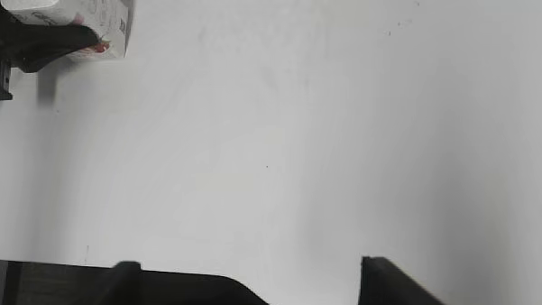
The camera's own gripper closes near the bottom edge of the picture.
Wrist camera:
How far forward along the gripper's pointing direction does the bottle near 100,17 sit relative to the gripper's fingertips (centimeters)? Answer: 28.8 centimeters
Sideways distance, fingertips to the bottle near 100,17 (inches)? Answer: left: 4.5 inches
